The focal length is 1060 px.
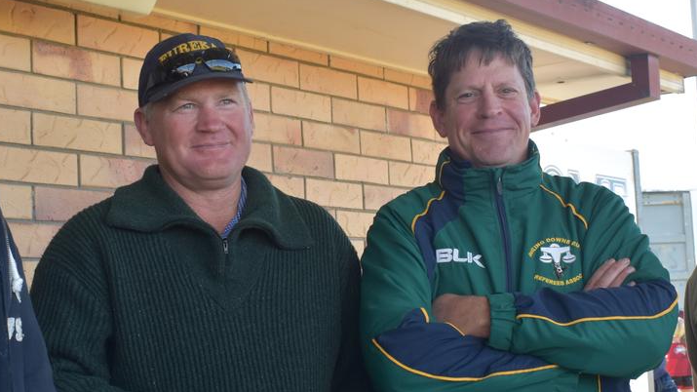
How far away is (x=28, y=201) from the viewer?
3431mm

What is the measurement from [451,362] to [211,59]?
946 mm

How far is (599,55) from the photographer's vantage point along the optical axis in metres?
4.94

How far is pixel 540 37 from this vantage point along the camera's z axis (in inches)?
179

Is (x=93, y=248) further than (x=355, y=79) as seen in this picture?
No

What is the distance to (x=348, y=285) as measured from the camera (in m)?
2.79

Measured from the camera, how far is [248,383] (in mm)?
2489

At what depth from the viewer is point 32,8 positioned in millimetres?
3518

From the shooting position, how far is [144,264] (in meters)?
2.50

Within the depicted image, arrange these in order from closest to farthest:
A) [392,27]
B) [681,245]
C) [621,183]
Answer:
[392,27]
[621,183]
[681,245]

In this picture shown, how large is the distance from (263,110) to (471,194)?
1.78 metres

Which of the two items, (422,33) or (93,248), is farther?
(422,33)

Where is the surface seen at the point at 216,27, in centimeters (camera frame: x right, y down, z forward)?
(-52, -66, 413)

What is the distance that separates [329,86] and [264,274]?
2.13 metres

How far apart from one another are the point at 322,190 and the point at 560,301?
2.17 metres

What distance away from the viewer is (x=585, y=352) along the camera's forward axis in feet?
7.99

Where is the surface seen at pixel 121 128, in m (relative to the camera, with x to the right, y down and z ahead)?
(-0.82, -0.24, 3.79)

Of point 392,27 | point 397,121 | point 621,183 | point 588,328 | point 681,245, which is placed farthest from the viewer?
point 681,245

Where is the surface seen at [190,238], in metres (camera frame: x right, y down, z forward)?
(-0.39, 0.10, 2.58)

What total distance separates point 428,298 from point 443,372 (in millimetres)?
229

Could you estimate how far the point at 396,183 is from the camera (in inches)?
195

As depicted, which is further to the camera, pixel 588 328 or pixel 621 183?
pixel 621 183

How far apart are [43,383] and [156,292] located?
405 mm
